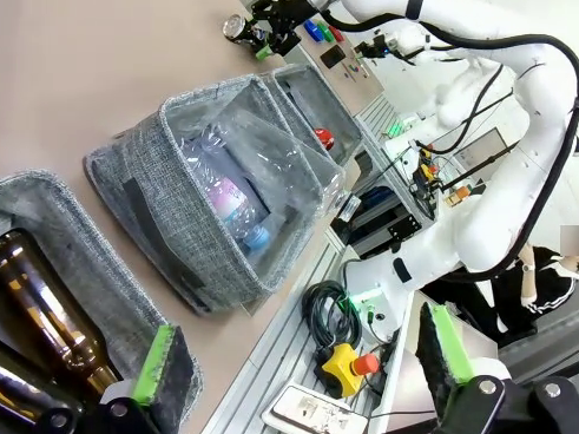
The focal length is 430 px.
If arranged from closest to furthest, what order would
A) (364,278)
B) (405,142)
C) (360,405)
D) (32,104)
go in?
(32,104) < (360,405) < (364,278) < (405,142)

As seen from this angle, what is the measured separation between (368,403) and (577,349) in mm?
2612

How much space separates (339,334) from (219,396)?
48.5 centimetres

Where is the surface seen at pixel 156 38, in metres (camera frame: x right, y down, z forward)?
(-0.220, -0.295, 0.644)

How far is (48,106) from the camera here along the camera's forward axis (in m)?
0.41

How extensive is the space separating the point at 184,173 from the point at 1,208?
164 millimetres

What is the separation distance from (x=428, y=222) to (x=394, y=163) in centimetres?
39.1

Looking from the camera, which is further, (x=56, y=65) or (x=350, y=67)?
(x=350, y=67)

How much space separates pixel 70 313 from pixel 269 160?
1.385 feet

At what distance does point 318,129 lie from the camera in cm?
91.1

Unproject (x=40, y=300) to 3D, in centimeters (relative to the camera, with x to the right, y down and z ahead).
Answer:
(-18.4, 6.2, 27.6)

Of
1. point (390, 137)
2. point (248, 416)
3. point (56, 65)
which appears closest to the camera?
point (56, 65)

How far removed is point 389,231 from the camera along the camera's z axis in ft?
7.66

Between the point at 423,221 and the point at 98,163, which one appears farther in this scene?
the point at 423,221

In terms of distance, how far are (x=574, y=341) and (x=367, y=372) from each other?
275.0cm

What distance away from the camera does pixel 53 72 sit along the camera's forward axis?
17.28 inches

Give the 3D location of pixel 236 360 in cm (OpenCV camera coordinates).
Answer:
(-6.0, 16.3, 46.5)

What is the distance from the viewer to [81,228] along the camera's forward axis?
0.31 m

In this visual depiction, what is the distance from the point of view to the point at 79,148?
0.42 metres

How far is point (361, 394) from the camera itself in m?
0.85

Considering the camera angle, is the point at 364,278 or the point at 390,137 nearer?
the point at 364,278

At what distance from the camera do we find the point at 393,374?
35.89 inches

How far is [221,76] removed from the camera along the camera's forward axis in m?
0.75
